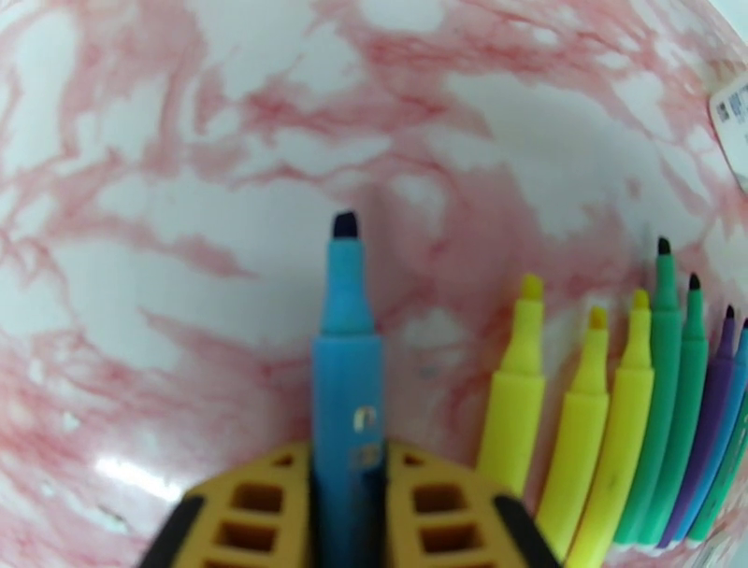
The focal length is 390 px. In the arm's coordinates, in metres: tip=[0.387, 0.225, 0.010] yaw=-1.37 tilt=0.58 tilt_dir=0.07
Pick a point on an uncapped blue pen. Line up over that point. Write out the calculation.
Uncapped blue pen: pixel (346, 355)
Where the gripper would land: (362, 463)
Gap right in the image: about -0.005 m
Gap up in the image: about 0.031 m
Image right, in the arm's axes = (cos(yaw), sin(yaw)) = (cos(-1.37), sin(-1.37)) = (0.199, -0.980)
Image up, in the arm's axes = (-sin(yaw), cos(yaw)) = (0.980, 0.199)
Move = gap right * image right + gap up * image up = -0.005 * (0.199, -0.980) + 0.031 * (0.980, 0.199) = (0.029, 0.011) m
New position = tip + move = (0.387, 0.225) + (0.029, 0.011) = (0.416, 0.236) m
Length of the move = sqrt(0.029^2 + 0.011^2) = 0.031 m
Lined up to begin with (within 0.02 m)? 0.031 >= 0.02, so no
